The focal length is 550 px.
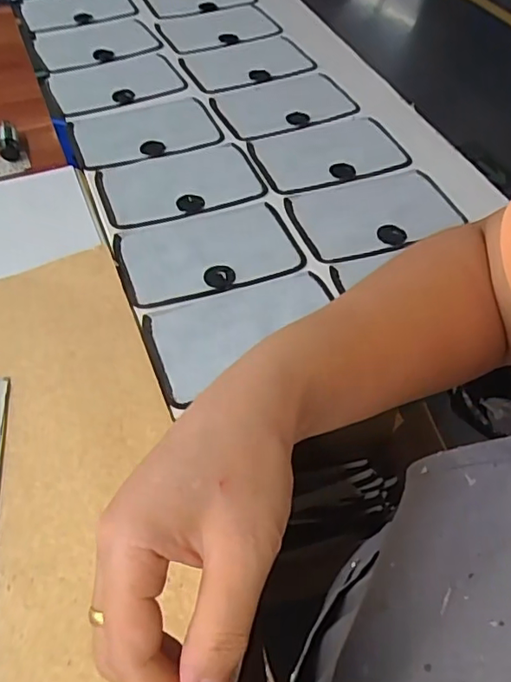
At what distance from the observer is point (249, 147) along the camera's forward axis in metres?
0.847

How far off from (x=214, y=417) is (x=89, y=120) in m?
0.816

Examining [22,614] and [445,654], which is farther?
[22,614]

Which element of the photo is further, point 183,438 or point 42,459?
point 42,459

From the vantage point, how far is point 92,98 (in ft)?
3.012

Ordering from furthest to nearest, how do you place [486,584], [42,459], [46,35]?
[46,35] > [42,459] > [486,584]

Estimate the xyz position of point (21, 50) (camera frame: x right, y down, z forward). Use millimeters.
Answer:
(-427, -527, 1027)

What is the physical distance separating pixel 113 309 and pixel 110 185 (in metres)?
0.232

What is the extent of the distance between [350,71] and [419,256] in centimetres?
78.0

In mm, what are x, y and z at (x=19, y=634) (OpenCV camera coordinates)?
(-189, 235, 434)

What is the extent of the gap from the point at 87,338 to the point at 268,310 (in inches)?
8.15

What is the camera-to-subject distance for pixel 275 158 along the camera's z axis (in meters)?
0.846

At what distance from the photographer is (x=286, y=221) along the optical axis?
726 mm

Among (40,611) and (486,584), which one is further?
(40,611)

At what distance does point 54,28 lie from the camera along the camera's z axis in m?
1.082

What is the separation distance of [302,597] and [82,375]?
31.3cm

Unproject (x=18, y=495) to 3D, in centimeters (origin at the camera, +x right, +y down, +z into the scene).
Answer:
(-21.8, 14.2, 50.3)

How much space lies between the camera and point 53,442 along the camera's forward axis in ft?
1.757

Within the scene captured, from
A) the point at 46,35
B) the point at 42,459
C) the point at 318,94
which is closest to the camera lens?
the point at 42,459

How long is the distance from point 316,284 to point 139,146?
1.282 feet

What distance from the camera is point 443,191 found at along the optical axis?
2.532 ft

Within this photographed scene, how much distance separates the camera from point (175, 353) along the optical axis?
23.72 inches

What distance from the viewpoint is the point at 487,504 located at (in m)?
0.179
